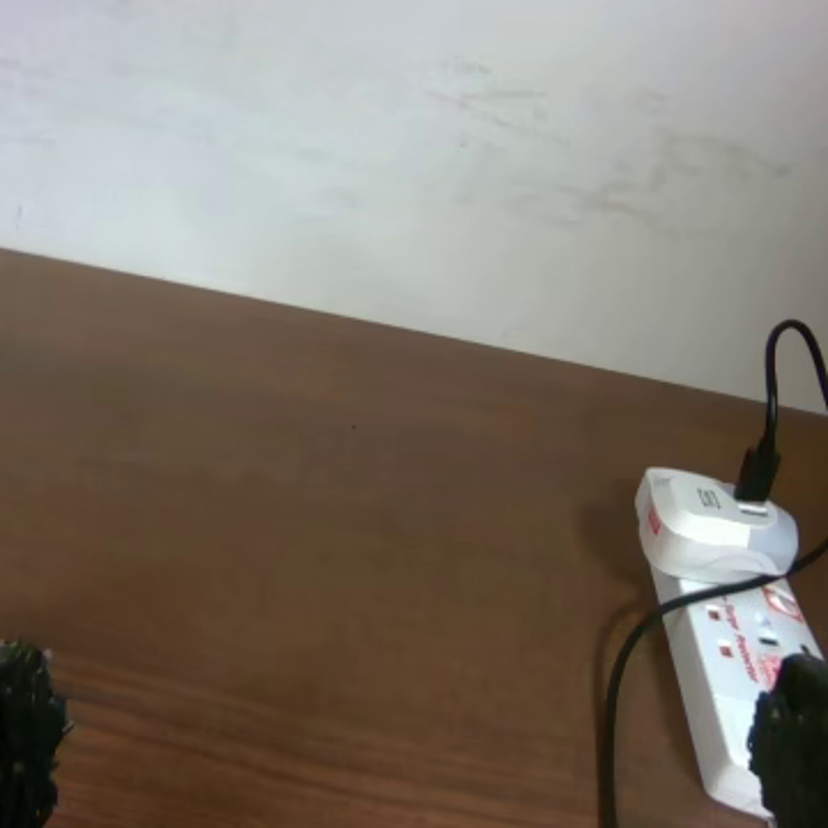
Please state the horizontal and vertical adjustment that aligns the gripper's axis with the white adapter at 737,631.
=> Right by 5.6 in, then down by 6.2 in.
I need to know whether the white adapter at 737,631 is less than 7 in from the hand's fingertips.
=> No.
